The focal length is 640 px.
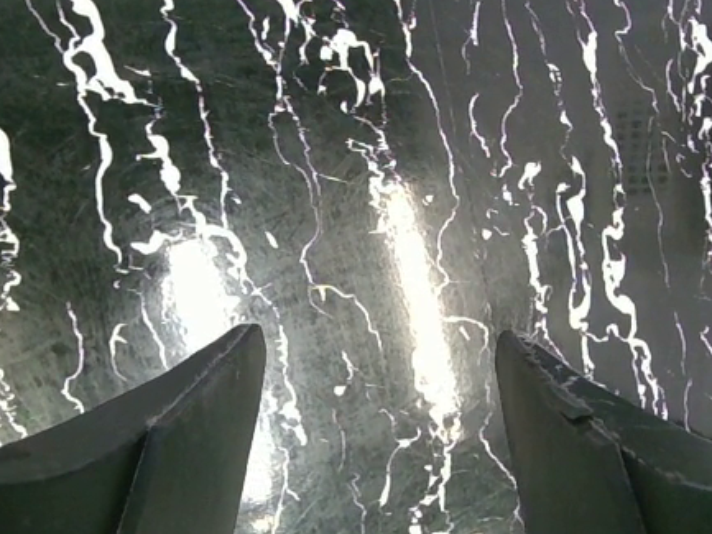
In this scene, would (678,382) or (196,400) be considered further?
(678,382)

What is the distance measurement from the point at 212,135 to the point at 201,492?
0.828 feet

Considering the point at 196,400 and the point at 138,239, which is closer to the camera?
the point at 196,400

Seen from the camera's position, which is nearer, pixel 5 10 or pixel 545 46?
pixel 5 10

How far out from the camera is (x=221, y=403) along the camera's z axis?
0.114m

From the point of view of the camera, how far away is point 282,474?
35.7 centimetres

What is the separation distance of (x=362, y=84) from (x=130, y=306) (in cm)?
17.4

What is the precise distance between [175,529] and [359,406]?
288mm

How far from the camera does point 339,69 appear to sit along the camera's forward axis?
35.7 cm

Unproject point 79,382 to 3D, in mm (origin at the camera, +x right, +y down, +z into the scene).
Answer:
(-131, 55, 309)

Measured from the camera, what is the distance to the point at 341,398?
0.370 m

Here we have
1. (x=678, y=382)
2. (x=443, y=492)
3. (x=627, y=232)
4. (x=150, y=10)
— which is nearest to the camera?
(x=150, y=10)

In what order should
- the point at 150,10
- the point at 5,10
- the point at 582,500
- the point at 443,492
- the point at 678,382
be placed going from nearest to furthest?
the point at 582,500 → the point at 5,10 → the point at 150,10 → the point at 443,492 → the point at 678,382

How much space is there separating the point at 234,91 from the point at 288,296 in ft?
0.367

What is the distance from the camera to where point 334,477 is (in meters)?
0.372

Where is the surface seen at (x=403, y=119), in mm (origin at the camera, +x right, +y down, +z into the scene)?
(28, -87, 377)

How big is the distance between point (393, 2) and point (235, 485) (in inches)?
12.44

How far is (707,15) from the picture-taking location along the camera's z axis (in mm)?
492

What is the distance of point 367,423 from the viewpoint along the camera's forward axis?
1.244ft

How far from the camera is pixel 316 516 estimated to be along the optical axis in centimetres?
36.8

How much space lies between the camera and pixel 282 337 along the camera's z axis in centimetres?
35.2

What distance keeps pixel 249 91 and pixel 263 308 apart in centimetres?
11.4

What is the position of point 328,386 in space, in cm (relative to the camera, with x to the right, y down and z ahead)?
(-1.6, 6.8, 36.7)
